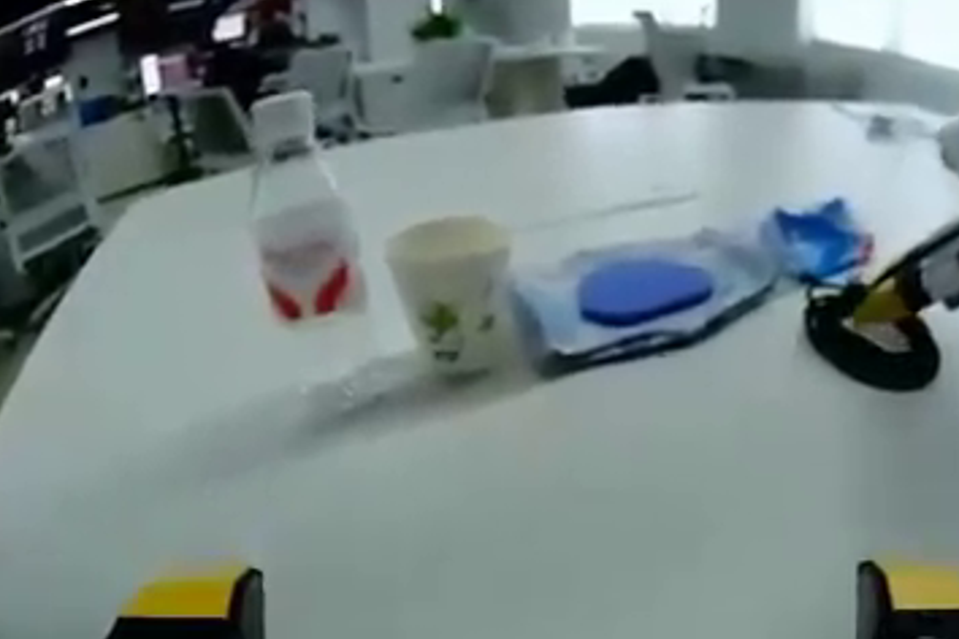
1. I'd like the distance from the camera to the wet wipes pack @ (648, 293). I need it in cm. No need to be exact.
I'd say 40 cm.
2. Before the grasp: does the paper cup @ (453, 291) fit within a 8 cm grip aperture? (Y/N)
Y
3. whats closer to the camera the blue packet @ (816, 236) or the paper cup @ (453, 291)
The closer one is the paper cup.
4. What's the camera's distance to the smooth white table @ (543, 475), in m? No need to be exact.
Close to 0.27 m.
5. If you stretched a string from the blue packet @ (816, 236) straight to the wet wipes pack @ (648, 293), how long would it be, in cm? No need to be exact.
Roughly 21 cm.
